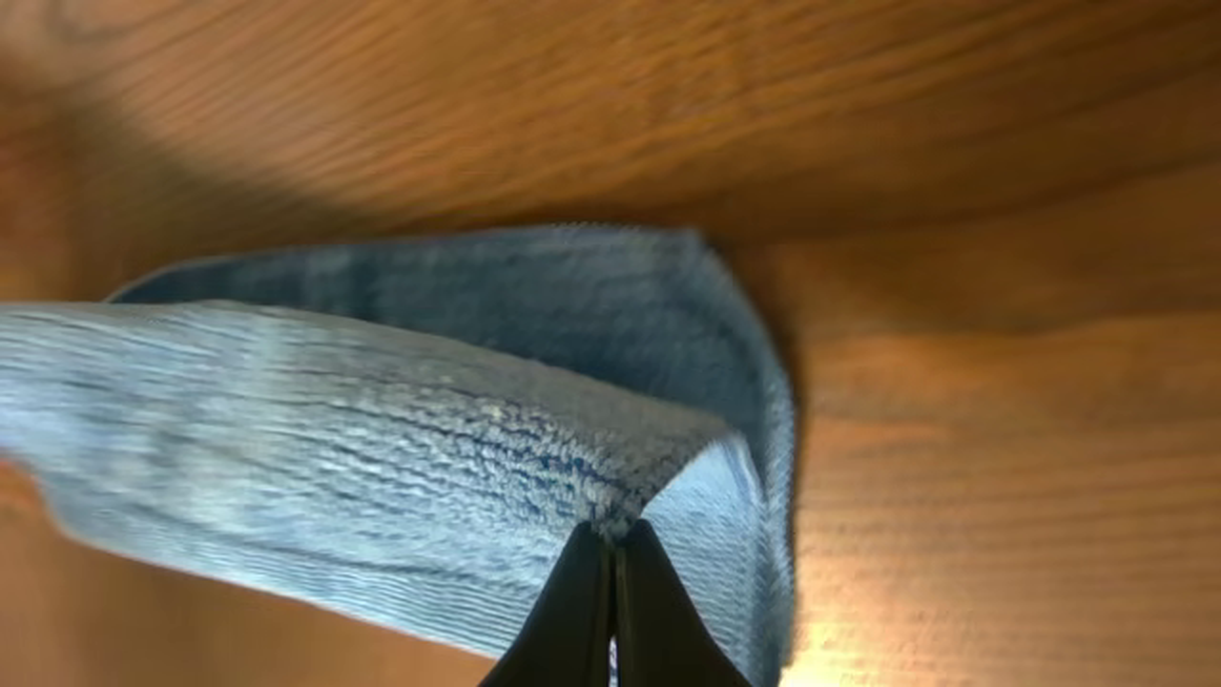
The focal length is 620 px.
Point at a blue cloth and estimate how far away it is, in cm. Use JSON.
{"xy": [357, 466], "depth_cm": 19.3}
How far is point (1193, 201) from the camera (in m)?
0.117
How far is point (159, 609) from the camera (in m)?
0.300
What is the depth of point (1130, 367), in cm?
12.3
